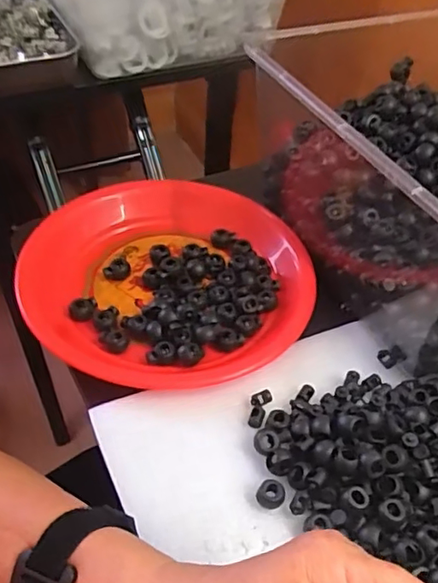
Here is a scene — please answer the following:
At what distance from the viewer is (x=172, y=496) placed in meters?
0.342

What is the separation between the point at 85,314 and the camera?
45.1 cm

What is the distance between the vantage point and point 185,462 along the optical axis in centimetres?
36.1

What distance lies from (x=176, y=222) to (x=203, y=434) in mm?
230

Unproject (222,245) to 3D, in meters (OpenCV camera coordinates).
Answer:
(0.004, -0.036, 0.519)

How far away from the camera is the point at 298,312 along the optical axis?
0.443 metres

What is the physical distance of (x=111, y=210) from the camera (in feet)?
1.745

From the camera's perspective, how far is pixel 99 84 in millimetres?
737

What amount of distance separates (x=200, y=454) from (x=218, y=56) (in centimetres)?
58.4

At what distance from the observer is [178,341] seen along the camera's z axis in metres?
0.423

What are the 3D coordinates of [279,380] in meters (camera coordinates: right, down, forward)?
(0.045, 0.068, 0.406)

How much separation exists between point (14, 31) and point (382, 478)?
2.116 feet

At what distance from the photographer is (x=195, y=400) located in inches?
15.68

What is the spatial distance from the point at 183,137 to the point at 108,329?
1.724m

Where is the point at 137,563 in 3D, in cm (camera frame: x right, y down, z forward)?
(-3.8, 12.8, 24.7)

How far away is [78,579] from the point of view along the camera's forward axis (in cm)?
24.4
